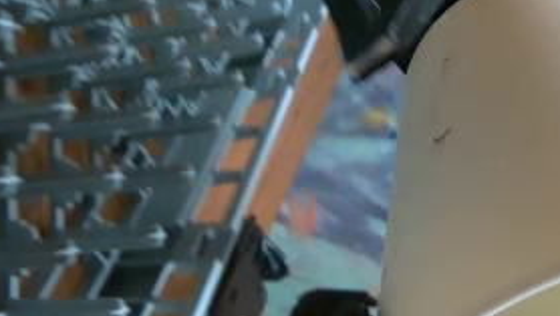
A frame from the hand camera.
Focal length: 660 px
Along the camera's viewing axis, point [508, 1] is 5 inches out.
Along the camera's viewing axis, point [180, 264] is 18 inches out.
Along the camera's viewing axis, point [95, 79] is 20 inches out.
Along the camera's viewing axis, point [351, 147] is 42 inches out.
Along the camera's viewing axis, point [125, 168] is 21 inches out.
